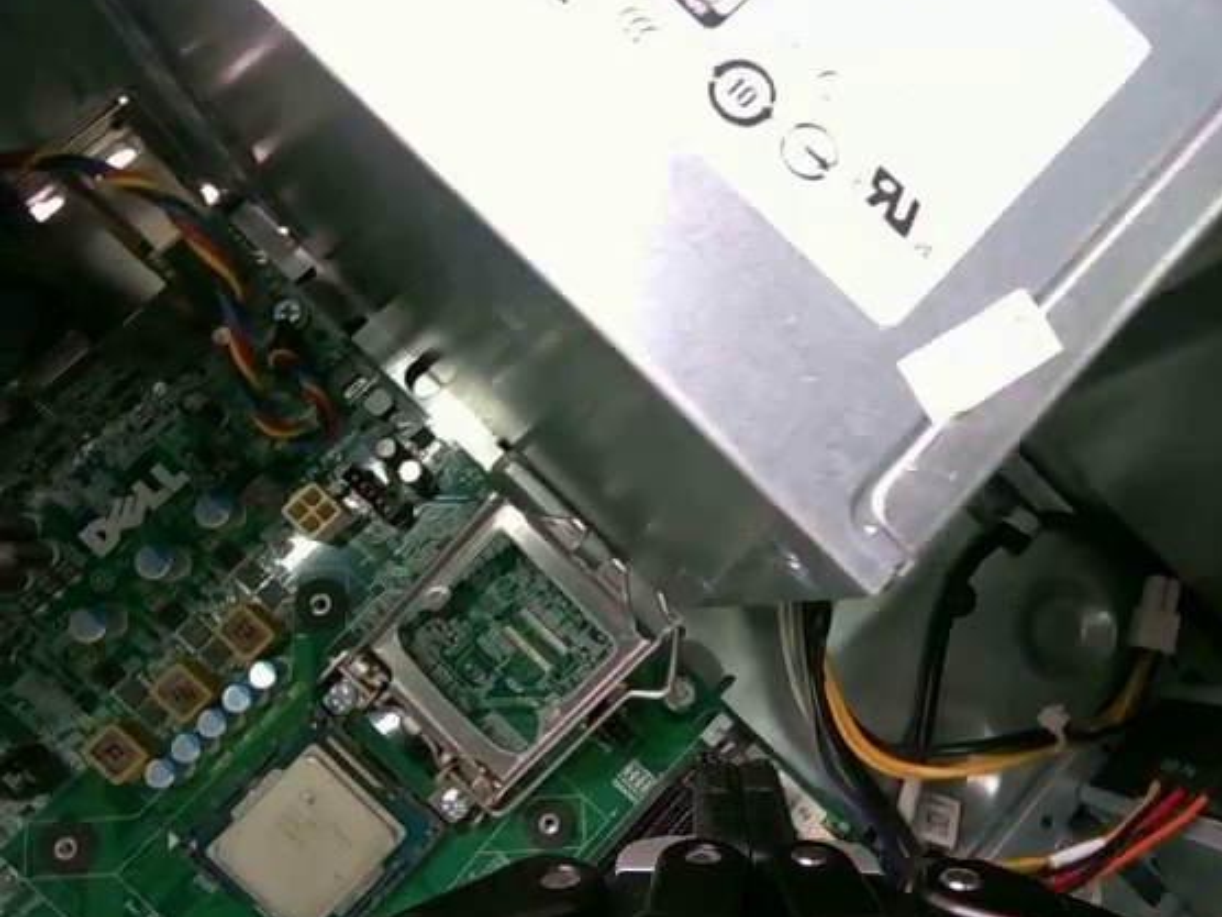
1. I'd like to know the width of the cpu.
It's about 0.033 m across.
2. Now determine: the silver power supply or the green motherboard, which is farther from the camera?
The green motherboard is further.
